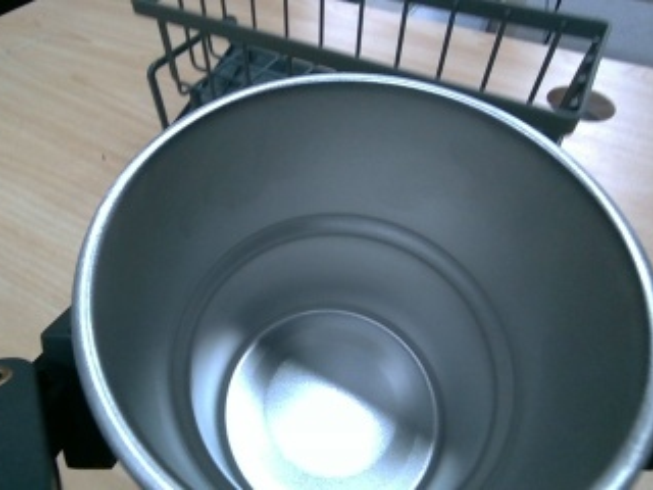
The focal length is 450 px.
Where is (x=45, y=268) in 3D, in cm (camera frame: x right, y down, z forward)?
(-16.0, 1.3, 24.4)

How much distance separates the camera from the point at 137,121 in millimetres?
332

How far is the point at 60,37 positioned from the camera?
16.44 inches

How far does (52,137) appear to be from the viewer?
0.319m

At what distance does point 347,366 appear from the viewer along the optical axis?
4.12 inches

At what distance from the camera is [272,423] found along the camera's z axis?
0.325ft

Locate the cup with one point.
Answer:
[362,286]

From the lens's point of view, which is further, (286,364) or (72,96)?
(72,96)

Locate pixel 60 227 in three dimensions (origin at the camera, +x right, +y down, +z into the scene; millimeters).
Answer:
(-163, -11, 263)

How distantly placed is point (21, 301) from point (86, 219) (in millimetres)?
62

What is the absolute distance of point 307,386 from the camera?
10.3 centimetres

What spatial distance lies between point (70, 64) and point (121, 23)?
85mm

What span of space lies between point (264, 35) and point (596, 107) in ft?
0.922

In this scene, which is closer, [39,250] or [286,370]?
[286,370]

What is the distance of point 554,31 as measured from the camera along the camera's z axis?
0.229 m

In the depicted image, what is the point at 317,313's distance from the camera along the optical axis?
0.106m

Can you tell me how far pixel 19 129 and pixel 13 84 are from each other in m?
0.072

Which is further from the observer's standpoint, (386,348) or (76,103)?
(76,103)
